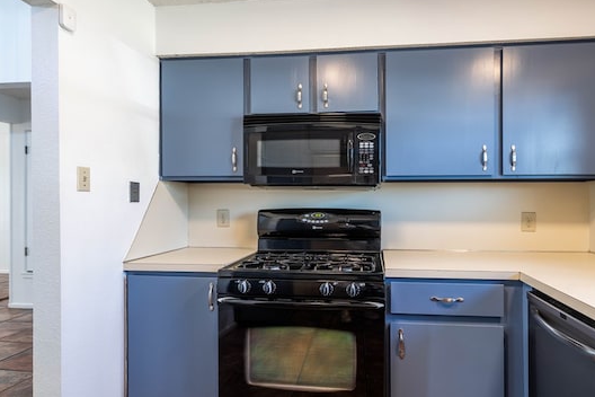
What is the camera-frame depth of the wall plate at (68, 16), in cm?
140.4
